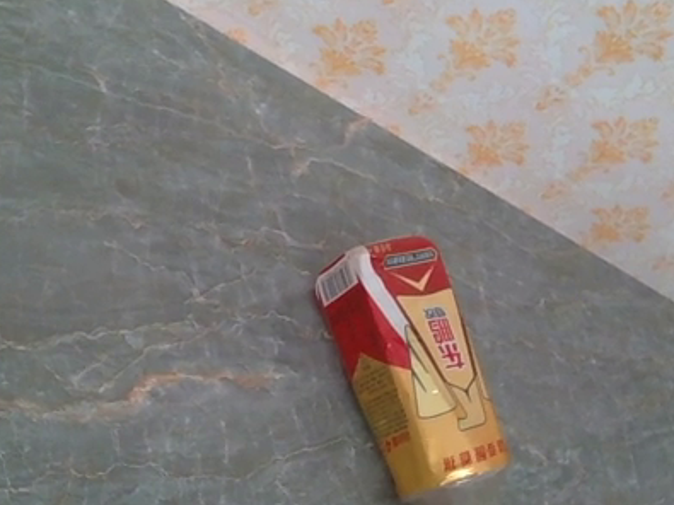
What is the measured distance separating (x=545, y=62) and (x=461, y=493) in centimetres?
30.6

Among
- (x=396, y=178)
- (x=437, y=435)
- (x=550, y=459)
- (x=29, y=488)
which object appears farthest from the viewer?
(x=396, y=178)

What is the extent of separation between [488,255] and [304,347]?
20.6 cm

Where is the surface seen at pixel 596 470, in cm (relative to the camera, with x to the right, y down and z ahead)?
(18.8, 15.8, 48.7)

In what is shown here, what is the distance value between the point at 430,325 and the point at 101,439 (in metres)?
0.182

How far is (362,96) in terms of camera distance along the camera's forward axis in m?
0.526

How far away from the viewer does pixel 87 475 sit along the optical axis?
28.9cm

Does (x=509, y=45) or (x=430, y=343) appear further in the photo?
(x=509, y=45)

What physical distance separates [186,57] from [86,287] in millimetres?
193

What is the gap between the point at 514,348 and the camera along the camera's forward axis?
500 millimetres

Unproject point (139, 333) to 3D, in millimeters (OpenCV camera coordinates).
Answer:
(-102, 42, 337)

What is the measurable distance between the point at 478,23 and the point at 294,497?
0.331 metres

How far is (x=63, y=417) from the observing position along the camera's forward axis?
29.6 cm

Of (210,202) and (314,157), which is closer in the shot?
(210,202)

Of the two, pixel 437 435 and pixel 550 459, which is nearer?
pixel 437 435

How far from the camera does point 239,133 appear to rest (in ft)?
1.462

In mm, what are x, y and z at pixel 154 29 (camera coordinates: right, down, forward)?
(-121, -147, 448)

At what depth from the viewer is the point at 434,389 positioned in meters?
0.352

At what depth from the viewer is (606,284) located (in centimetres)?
61.6

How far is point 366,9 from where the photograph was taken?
1.549 ft

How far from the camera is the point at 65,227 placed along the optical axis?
1.123 ft

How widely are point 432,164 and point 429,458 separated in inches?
10.86

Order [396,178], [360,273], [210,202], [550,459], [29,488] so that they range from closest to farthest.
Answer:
[29,488], [360,273], [210,202], [550,459], [396,178]
